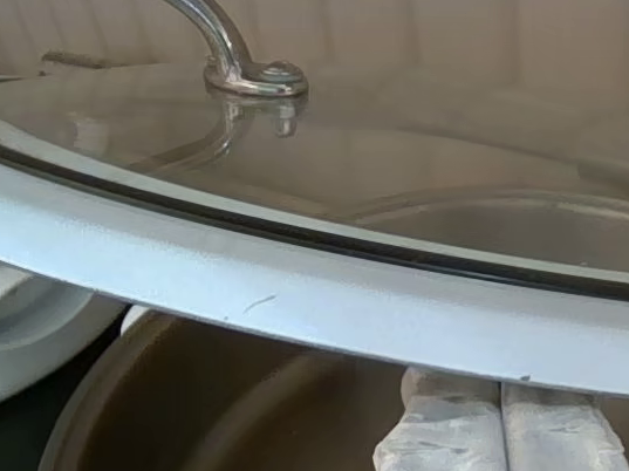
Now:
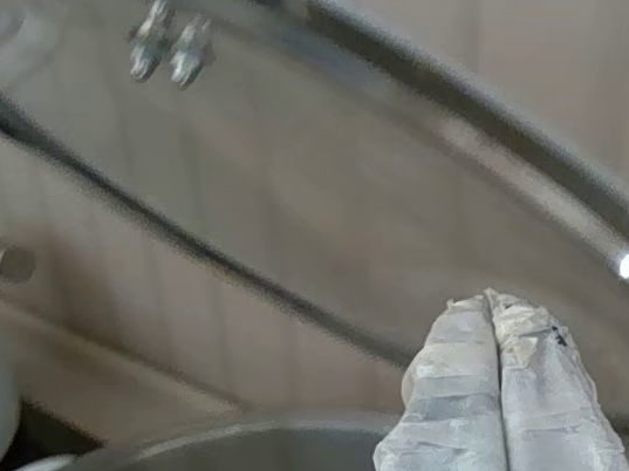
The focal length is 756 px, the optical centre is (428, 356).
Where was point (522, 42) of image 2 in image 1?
out of view
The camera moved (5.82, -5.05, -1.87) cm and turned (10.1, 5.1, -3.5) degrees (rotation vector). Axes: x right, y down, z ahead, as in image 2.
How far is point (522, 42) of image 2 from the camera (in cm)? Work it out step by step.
Same point in image 1: out of view, so can't triangulate
Estimated depth ~ 34.8 cm
